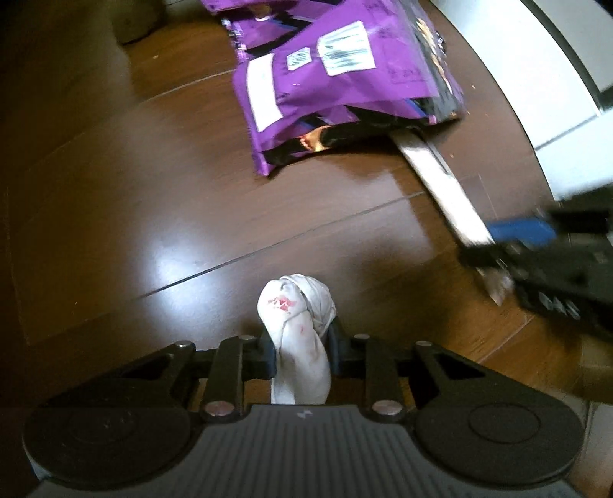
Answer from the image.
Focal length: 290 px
I'm wondering how far the silver strip at pixel 444,191 is from the crumpled white tissue at pixel 297,318. In cm, please.
Answer: 12.9 cm
Tell me the distance from the viewpoint to the crumpled white tissue at pixel 297,318. In cm, please.
Answer: 11.2 cm
farther from camera: the purple chip bag at pixel 337,72 or the silver strip at pixel 444,191?
Answer: The silver strip
The spot at pixel 220,299 further away than the spot at pixel 377,102?
Answer: Yes
Tell me the distance between the camera and the spot at pixel 252,85. In cm, please.
Answer: 15.1 cm
Estimate the camera's range to the spot at pixel 373,401. In cm, please.
Answer: 6.2 cm
Depth to the spot at pixel 341,110, please. In cm, please.
Answer: 13.9 cm
please estimate depth for the spot at pixel 213,154
In cm, please.
Answer: 16.5 cm
